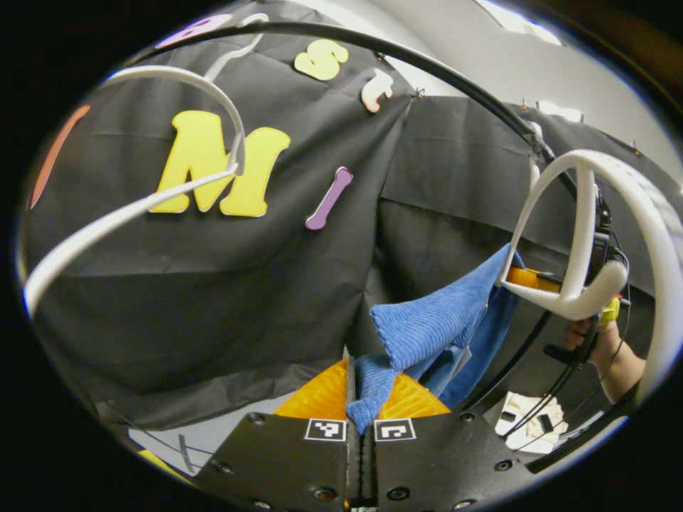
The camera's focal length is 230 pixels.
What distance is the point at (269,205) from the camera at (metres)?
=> Approx. 0.594 metres
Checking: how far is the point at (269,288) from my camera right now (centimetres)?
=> Approx. 69.6 centimetres
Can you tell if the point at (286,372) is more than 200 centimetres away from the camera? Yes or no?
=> No
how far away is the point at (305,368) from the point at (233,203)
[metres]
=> Approx. 0.972 metres
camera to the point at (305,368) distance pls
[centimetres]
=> Approx. 103.5 centimetres
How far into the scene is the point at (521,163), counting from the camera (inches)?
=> Approx. 21.7 inches
